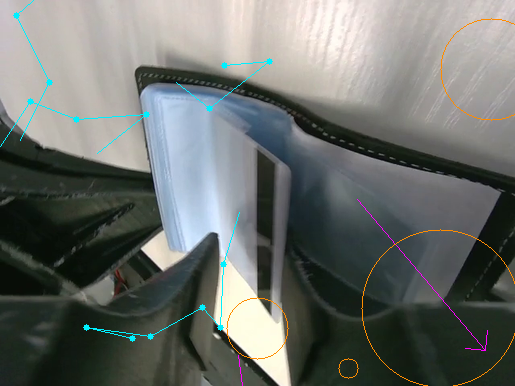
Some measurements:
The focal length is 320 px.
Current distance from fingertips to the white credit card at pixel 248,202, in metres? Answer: The fingertips are 0.03 m from the white credit card at pixel 248,202.
